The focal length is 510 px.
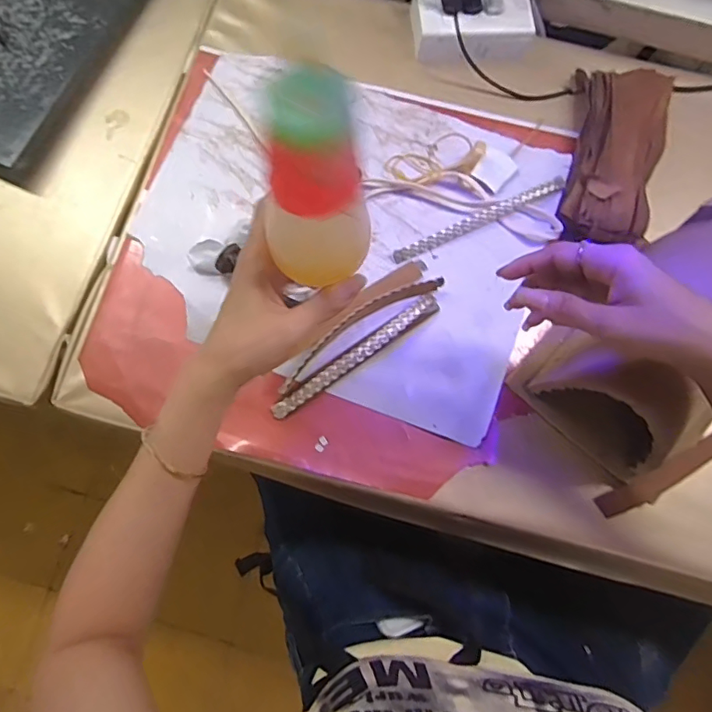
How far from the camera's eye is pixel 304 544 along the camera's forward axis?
0.571 meters

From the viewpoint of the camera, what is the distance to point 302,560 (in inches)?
22.17

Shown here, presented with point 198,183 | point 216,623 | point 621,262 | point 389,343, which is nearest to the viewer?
point 621,262

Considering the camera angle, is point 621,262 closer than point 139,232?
Yes

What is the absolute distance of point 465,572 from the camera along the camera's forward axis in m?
0.526

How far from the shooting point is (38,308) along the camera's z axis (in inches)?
19.18

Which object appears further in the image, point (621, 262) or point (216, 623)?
point (216, 623)

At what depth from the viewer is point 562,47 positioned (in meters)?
0.550

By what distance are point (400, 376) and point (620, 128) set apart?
0.314 m

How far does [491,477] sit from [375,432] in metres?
0.111

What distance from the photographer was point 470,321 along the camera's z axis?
49.0cm

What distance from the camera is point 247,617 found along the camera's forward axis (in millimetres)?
1101

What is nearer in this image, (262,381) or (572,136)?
(262,381)

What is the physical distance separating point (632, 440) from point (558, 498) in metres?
0.081

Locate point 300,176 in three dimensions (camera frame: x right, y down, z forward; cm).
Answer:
(-2.9, -9.2, 26.2)

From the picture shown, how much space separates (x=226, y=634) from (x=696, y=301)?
1093 mm

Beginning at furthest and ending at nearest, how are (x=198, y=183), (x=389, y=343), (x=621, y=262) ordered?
1. (x=198, y=183)
2. (x=389, y=343)
3. (x=621, y=262)

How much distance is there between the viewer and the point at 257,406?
466 mm

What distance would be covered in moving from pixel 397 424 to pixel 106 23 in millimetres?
520

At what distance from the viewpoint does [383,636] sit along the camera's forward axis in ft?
1.545

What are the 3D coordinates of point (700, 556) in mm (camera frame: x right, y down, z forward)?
(292, 170, 432)

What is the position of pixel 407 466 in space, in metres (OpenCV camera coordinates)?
(0.045, 0.097, 0.448)

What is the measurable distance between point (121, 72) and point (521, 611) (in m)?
0.704
